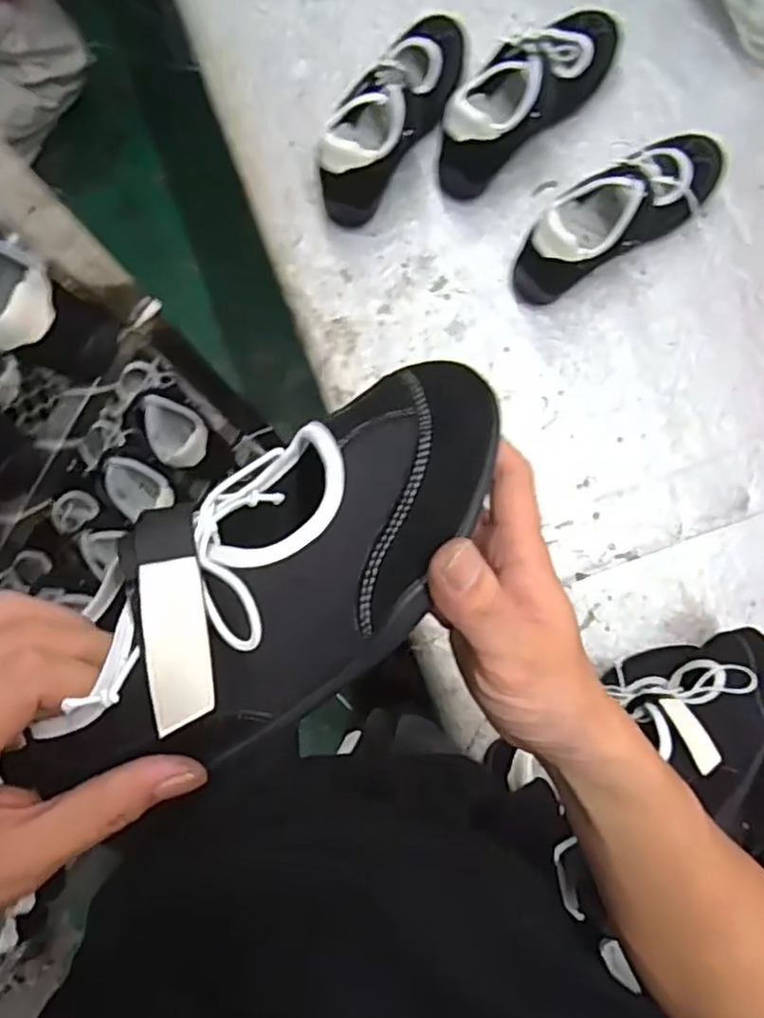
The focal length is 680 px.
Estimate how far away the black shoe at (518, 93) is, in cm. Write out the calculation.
Opposite edges: (438, 176), (616, 20)
Actual size across the line of sight ≈ 23.8 cm
Size in the image = sqrt((616 - 438)^2 + (176 - 20)^2) = 237 px
Depth = focal length * actual size / size in the image = 680 * 23.8 / 237 = 68.3 cm
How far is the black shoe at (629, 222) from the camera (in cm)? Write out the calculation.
Opposite edges: (511, 276), (723, 150)
Actual size across the line of sight ≈ 24.2 cm
Size in the image = sqrt((723 - 511)^2 + (276 - 150)^2) = 247 px
Depth = focal length * actual size / size in the image = 680 * 24.2 / 247 = 66.6 cm
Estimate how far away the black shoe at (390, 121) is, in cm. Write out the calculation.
Opposite edges: (457, 20), (324, 209)
Actual size across the line of sight ≈ 23.5 cm
Size in the image = sqrt((457 - 324)^2 + (209 - 20)^2) = 231 px
Depth = focal length * actual size / size in the image = 680 * 23.5 / 231 = 69.2 cm
